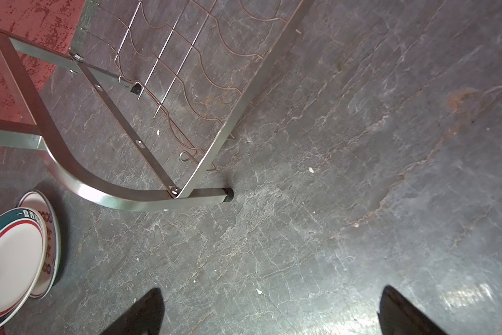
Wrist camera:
From the gripper's perspective, how far above or below its aim is the dish rack located at column 12, row 134, in inches?
up 1.9 inches
I want to know how far the dish rack located at column 12, row 134 is from the camera. Answer in inches.
roughly 5.6 inches
How much left-right adjustment before the fingers are lined up with the dish rack located at column 12, row 134, in inches?
left 6.6 inches
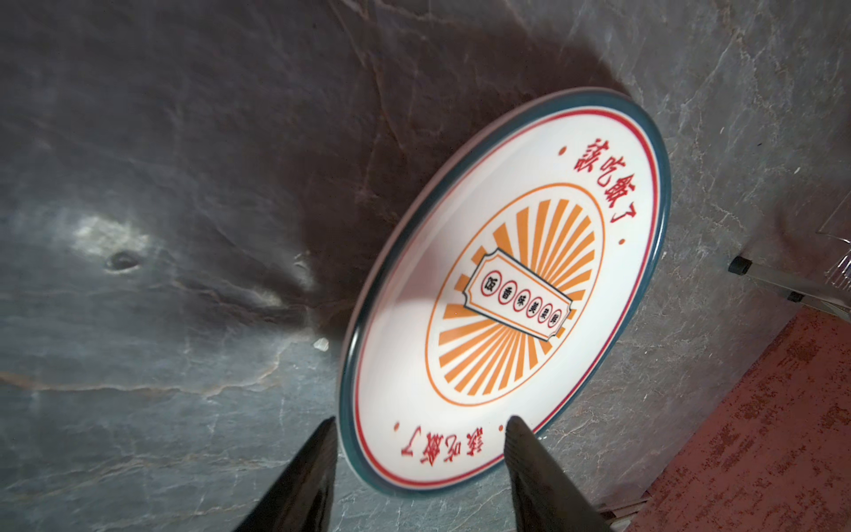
From the gripper's perspective, how far above or below its aim is the plate located at column 509, row 278, in inches?
up 0.9 inches
I want to know how far the plate located at column 509, row 278 is from the camera. Answer in inches.
roughly 5.3 inches
How much left-right adjustment before the fingers are lined up with the plate located at column 509, row 278, in inches?
right 1.5 inches
